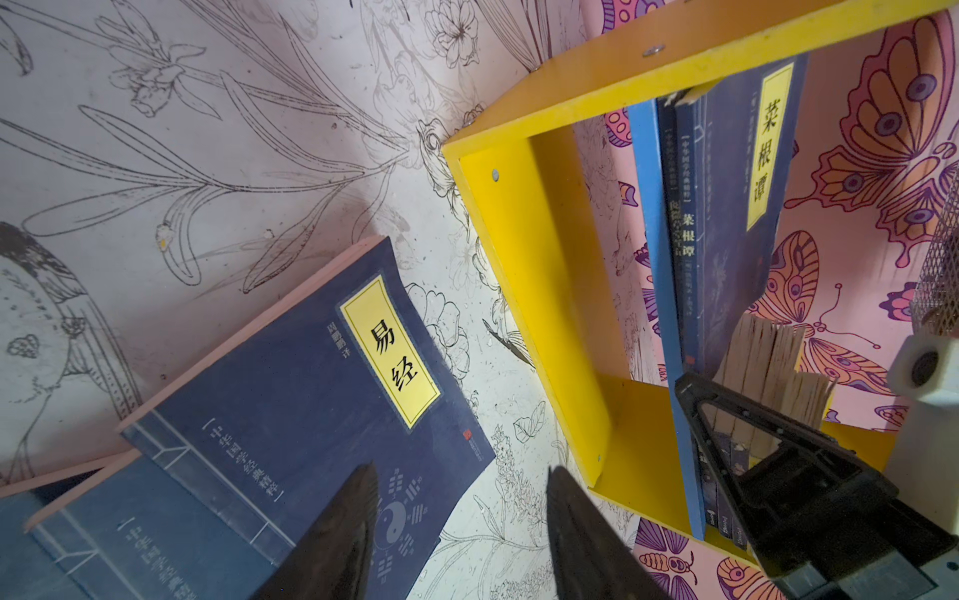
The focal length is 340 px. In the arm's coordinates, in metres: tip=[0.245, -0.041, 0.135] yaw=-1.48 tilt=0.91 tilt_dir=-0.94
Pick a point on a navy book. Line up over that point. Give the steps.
Navy book: at (737, 115)
Going straight down, the gripper lands at: (302, 401)
Offset right in the picture ≈ 0.171 m
Offset up in the picture ≈ 0.135 m
Picture right, in the arm's axes = (cos(yaw), sin(yaw)) = (cos(-1.48), sin(-1.48)) = (0.091, -0.996)
Picture up, in the arm's axes = (-sin(yaw), cos(yaw)) = (0.996, 0.091)
Move = offset right * picture right + offset up * picture up = 0.171 * (0.091, -0.996) + 0.135 * (0.996, 0.091) = (0.150, -0.158) m
Target = tip + move = (0.245, -0.041) + (0.150, -0.158) = (0.395, -0.199) m
Distance to move = sqrt(0.150^2 + (-0.158)^2) = 0.218 m
Lined up before moving (within 0.02 m)? 0.218 >= 0.02, so no
